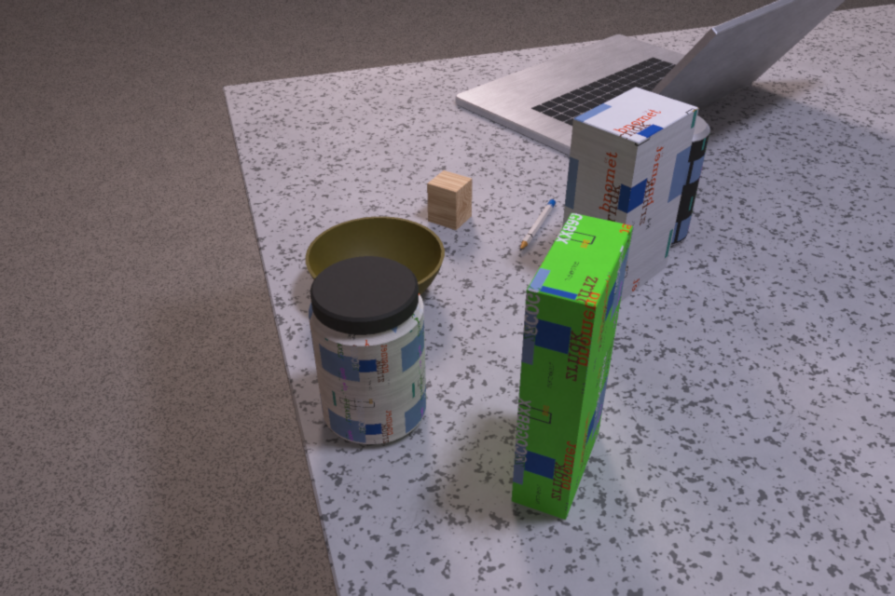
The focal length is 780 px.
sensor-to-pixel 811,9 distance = 90 centimeters
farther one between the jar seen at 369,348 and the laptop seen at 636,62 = The laptop
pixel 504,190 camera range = 88 centimeters
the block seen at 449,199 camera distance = 79 centimeters
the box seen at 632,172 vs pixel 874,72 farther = Pixel 874,72
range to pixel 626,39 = 122 centimeters
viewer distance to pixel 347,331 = 51 centimeters
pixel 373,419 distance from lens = 56 centimeters
